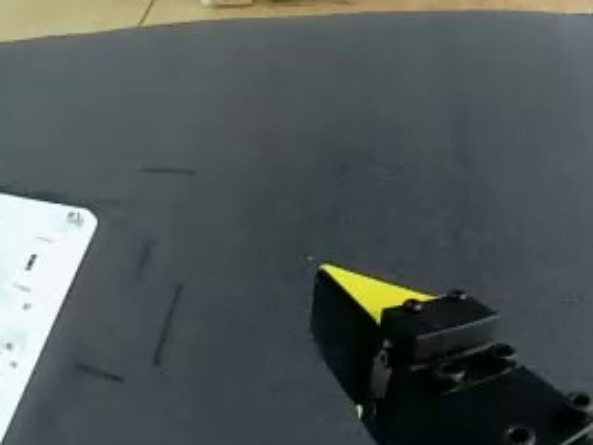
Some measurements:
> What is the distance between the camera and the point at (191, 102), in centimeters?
roughly 38.5 cm
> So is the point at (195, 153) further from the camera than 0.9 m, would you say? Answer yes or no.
no
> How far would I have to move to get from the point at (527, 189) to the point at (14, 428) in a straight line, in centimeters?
roughly 38.3 cm
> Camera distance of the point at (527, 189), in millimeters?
roughly 299 mm
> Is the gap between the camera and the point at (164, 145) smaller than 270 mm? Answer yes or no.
no
